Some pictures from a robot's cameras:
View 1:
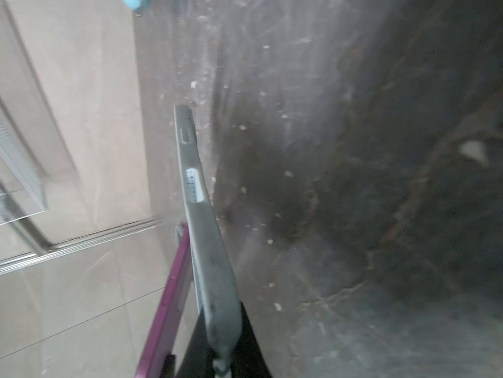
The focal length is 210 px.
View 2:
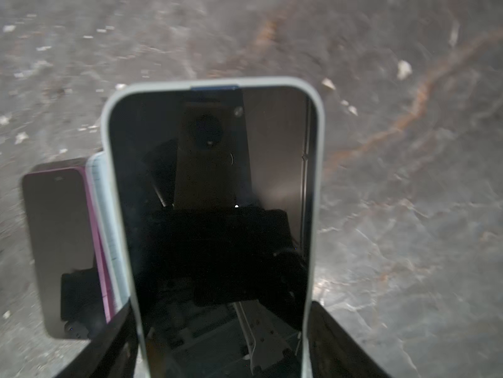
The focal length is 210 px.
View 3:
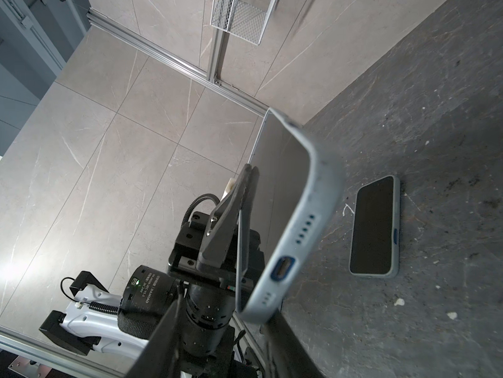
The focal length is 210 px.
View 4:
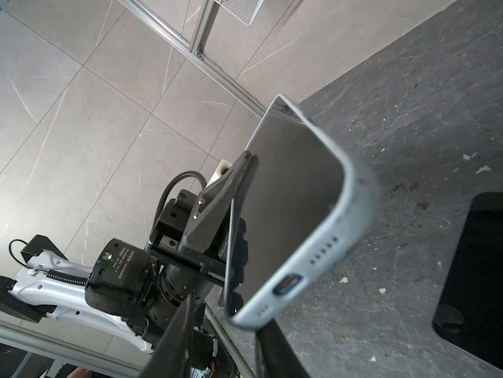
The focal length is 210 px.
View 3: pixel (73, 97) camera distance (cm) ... 69.4
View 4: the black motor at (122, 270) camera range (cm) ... 19.8
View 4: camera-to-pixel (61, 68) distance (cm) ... 60.6
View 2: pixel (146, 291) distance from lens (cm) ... 8.0
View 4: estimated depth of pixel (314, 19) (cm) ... 57.2
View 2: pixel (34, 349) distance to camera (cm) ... 18.5
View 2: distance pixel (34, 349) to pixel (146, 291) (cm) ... 23.4
